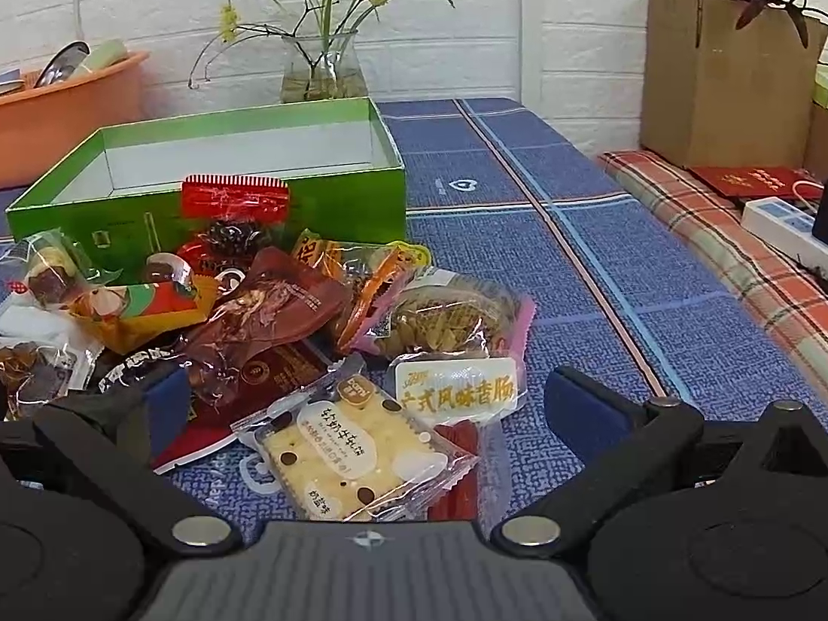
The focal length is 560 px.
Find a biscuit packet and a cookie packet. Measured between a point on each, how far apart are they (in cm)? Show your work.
Biscuit packet: at (345, 449), depth ~ 21.3 cm
Cookie packet: at (441, 310), depth ~ 27.0 cm
Difference in the image plane ~ 6.6 cm
Depth difference = 27.0 - 21.3 = 5.7 cm
Total distance = sqrt(difference in the image plane**2 + depth difference**2) = sqrt(6.6**2 + 5.7**2) = 8.7 cm
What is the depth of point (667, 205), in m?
0.633
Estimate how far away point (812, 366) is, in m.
0.357
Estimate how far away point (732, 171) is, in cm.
68.4
